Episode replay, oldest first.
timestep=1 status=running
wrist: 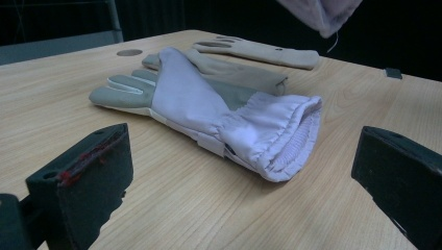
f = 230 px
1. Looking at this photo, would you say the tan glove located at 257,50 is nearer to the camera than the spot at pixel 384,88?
No
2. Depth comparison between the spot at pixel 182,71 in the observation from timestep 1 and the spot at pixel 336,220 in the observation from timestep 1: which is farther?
The spot at pixel 182,71 in the observation from timestep 1
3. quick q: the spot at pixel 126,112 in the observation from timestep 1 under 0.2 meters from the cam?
No
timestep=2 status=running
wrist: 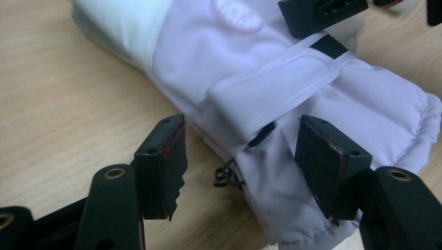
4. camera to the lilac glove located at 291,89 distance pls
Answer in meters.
0.098 meters
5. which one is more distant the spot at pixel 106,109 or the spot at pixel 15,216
The spot at pixel 106,109
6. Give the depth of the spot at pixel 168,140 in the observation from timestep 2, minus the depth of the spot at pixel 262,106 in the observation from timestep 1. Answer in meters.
-0.121 meters
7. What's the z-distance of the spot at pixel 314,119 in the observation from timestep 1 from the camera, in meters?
0.202 meters
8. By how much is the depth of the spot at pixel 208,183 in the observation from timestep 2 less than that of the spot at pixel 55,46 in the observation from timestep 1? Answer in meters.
0.820 meters
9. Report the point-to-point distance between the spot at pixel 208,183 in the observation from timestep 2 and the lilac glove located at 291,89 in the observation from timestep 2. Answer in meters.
0.077 meters
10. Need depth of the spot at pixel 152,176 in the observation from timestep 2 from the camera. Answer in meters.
0.070 meters
